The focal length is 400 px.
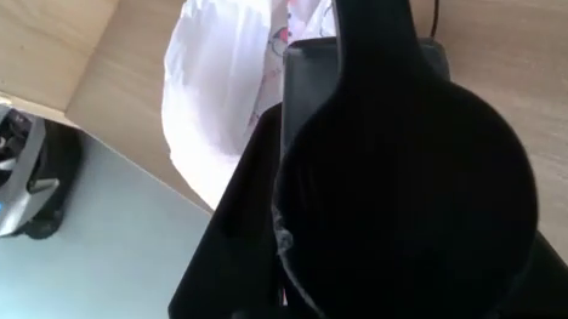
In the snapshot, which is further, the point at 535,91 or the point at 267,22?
the point at 267,22

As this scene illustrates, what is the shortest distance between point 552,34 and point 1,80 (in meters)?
0.802

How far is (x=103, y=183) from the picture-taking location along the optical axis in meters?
1.889

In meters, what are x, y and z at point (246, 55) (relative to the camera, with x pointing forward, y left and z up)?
(0.536, 0.050, 0.143)

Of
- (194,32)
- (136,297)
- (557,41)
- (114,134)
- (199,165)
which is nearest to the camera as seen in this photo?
(557,41)

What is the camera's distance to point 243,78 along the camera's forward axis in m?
0.539

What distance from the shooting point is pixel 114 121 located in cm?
68.3

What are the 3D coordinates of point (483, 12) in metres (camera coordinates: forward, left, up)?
(0.403, -0.217, 0.160)

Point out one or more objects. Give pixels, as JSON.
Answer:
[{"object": "box", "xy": [311, 75]}]

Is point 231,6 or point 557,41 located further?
point 231,6

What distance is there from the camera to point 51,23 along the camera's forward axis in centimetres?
69.7

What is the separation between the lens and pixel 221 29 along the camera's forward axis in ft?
1.780

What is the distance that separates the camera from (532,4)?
1.243 feet

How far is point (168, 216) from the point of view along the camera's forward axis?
5.383ft

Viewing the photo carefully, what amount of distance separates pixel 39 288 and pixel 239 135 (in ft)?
6.154

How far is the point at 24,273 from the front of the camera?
2.031 meters

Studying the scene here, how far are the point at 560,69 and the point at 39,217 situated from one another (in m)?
2.054

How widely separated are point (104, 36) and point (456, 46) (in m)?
0.649
